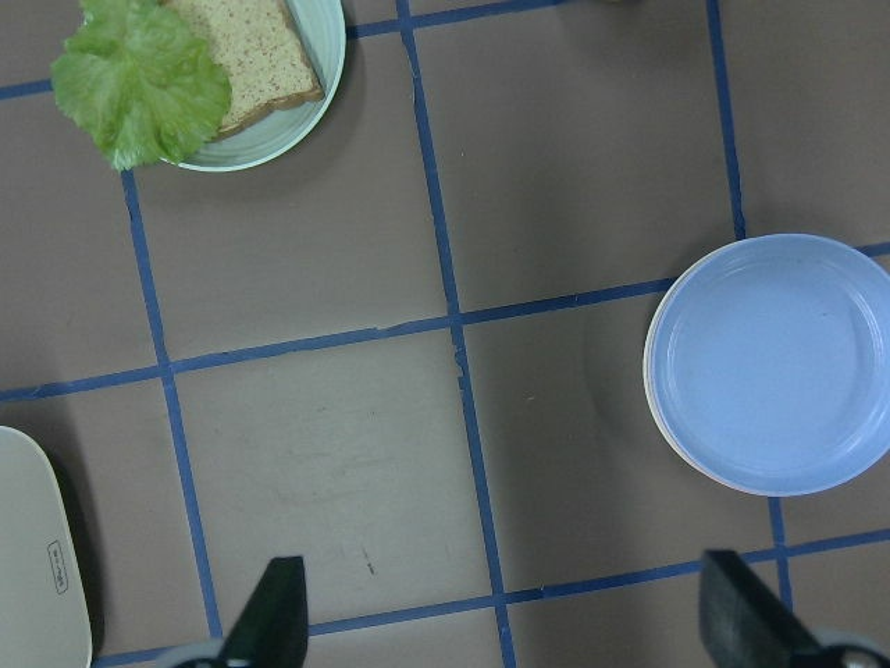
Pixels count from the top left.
**Question:** To center the gripper on the blue plate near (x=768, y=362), go left or right?
**Answer:** right

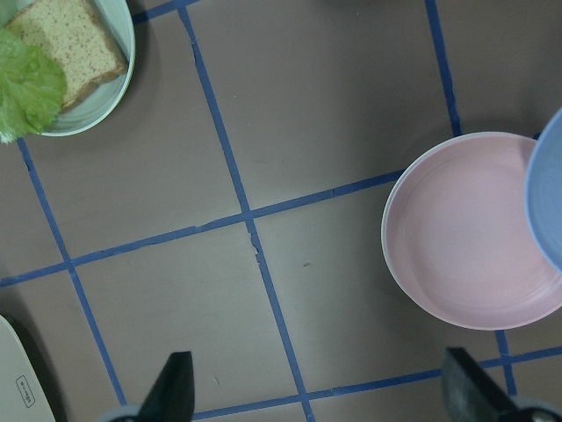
**Question:** To center the gripper on the pink plate near (x=461, y=251), go left or right?
**Answer:** right

